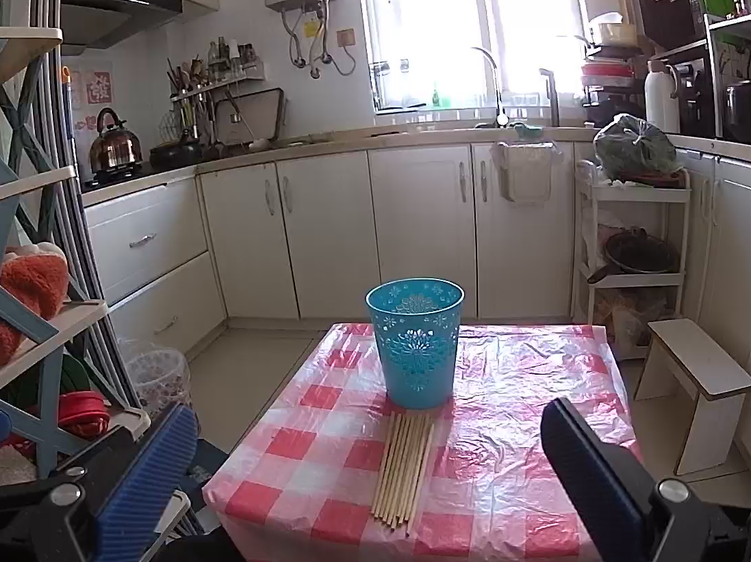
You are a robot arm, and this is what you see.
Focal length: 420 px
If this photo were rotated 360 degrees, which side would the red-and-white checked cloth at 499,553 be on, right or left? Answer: right
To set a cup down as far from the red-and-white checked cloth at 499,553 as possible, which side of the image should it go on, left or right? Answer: left
